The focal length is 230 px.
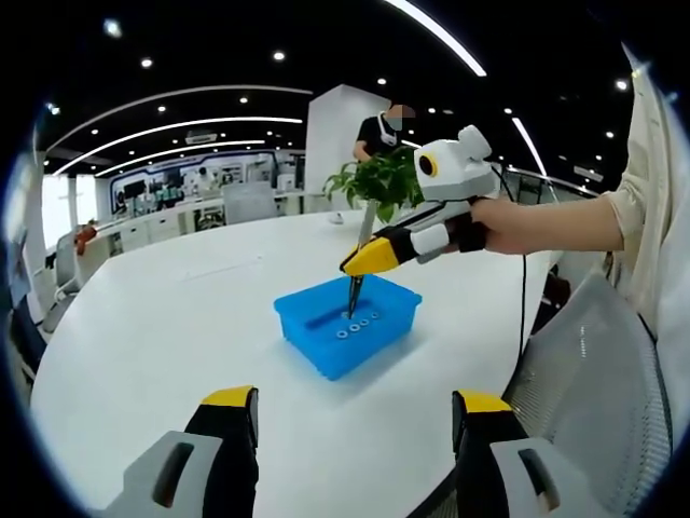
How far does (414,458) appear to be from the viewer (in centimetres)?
15.0

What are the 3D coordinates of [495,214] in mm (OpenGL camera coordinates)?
(136, 67, -190)

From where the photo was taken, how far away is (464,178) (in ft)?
0.584

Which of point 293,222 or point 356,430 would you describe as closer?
point 356,430

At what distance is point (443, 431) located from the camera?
6.85 inches

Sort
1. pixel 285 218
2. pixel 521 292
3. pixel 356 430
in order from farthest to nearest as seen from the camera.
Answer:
pixel 285 218, pixel 521 292, pixel 356 430

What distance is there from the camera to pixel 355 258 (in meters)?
0.205

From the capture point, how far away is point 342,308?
355 millimetres

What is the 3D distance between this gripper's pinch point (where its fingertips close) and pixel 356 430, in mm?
100

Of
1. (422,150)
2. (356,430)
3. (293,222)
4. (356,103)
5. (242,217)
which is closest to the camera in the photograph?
(356,430)

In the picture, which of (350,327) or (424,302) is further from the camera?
(424,302)

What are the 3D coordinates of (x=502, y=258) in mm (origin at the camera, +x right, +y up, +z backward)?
(524, 83, -704)

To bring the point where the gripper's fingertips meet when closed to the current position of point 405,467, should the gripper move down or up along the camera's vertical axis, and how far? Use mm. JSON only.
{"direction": "down", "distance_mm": 98}

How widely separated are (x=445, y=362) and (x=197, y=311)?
0.398 m

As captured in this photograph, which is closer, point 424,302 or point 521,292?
point 424,302

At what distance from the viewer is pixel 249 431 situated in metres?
0.072

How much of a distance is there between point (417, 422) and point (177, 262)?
0.700 meters

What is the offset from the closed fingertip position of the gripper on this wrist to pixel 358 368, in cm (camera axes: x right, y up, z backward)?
(-0.3, -4.3, -13.7)

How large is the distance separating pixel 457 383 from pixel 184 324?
0.404 m

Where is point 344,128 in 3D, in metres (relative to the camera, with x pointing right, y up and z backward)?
(-0.181, 2.010, -2.517)

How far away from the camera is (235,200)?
1.438 metres

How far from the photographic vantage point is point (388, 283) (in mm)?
345

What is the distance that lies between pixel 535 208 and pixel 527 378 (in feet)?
0.709

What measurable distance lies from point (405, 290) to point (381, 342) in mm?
90

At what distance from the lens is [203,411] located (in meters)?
0.068

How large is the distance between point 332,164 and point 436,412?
120.23 inches

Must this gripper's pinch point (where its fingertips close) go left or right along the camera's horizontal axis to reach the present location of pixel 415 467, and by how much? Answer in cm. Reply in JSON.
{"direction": "right", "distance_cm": 4.5}
